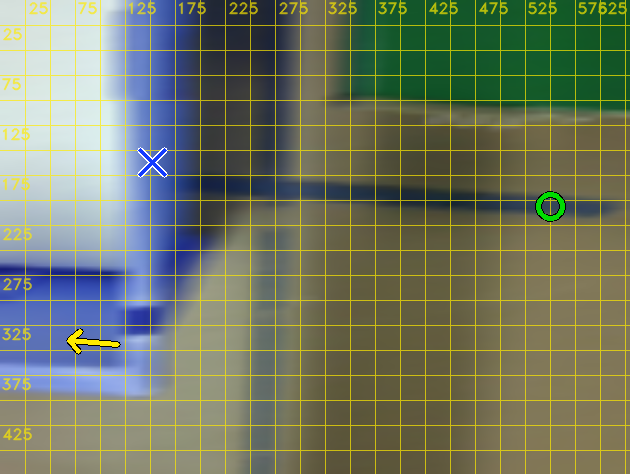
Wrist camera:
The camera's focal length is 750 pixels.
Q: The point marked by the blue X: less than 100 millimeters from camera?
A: No.
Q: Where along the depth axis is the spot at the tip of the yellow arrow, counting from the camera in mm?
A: 305
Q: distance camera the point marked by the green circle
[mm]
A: 402
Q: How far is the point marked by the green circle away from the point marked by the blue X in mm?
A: 228
